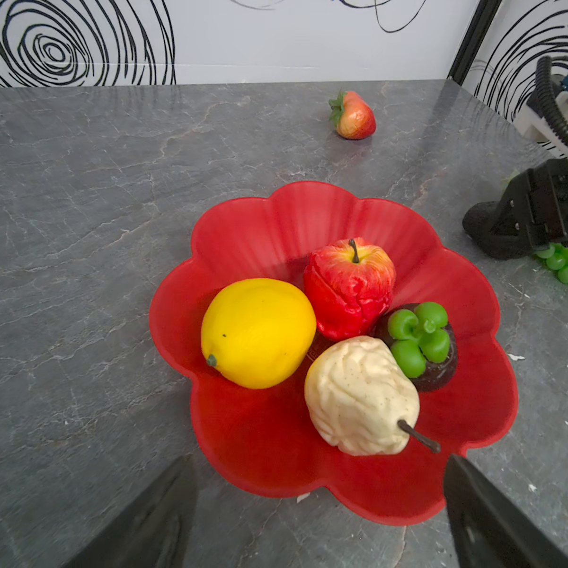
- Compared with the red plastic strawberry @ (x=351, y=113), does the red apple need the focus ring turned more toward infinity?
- No.
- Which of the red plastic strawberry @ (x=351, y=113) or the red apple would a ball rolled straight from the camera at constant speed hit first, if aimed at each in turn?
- The red apple.
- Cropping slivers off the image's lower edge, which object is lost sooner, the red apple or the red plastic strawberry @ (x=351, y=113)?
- The red apple.
